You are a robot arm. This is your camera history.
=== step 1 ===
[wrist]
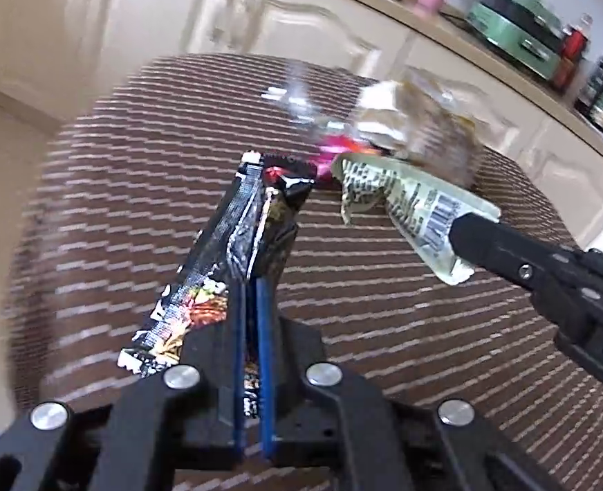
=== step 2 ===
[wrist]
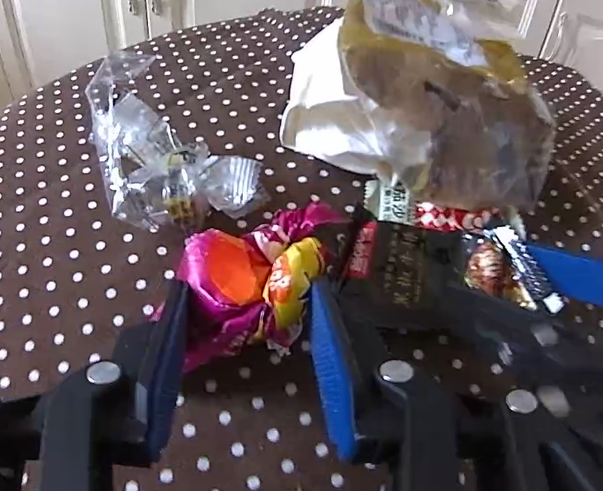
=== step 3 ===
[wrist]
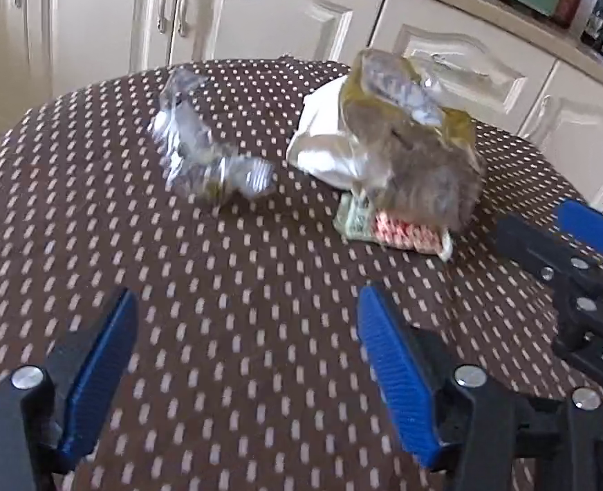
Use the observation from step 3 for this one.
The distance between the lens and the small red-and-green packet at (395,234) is 0.26 meters.
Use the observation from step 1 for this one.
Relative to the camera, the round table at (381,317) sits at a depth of 0.24 meters.
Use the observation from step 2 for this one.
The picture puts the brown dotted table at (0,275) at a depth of 0.14 meters.
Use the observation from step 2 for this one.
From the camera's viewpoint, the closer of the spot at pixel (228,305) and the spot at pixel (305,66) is the spot at pixel (228,305).
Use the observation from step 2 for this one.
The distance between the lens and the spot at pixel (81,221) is 0.16 meters.
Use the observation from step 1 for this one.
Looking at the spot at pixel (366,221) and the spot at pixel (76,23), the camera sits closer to the spot at pixel (366,221).
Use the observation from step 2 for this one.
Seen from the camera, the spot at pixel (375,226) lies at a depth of 0.17 meters.
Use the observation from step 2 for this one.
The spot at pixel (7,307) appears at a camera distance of 0.13 meters.
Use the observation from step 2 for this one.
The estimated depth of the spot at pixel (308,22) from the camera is 0.30 meters.
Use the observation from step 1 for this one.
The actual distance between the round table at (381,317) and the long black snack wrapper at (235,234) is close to 0.13 meters.
